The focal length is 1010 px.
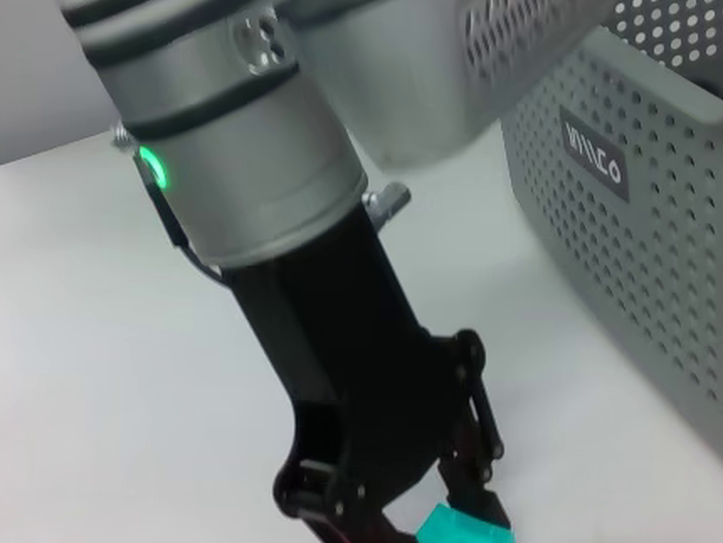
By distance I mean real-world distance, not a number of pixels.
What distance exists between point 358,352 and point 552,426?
160 mm

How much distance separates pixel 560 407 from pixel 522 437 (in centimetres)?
2.3

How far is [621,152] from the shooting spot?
0.362 metres

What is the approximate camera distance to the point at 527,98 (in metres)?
0.453

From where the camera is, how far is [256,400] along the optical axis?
0.470 meters

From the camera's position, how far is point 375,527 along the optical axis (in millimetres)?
304

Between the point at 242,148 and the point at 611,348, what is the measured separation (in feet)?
0.801

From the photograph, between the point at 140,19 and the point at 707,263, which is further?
the point at 707,263

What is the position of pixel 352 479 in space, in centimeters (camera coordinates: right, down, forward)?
(-0.3, 5.9, 29.3)

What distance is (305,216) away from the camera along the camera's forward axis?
26.6 centimetres

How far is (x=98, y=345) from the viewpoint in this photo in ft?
1.745

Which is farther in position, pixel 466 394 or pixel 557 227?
pixel 557 227

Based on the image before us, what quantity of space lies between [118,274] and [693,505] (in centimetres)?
34.1

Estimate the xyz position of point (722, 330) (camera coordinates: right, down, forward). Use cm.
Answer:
(11.7, 1.9, 34.0)

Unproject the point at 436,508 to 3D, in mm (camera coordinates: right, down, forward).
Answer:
(27, 87, 379)

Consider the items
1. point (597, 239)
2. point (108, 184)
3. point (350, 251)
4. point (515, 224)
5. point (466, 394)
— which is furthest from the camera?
point (108, 184)

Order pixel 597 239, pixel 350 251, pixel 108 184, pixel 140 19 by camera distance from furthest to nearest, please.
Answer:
pixel 108 184 → pixel 597 239 → pixel 350 251 → pixel 140 19

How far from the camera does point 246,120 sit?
0.833 ft

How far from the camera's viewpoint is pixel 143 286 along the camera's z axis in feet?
1.861

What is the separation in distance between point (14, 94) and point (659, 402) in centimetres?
54.3

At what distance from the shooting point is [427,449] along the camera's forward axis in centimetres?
31.0

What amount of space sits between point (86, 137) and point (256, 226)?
0.562m

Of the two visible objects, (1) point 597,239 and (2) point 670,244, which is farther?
(1) point 597,239
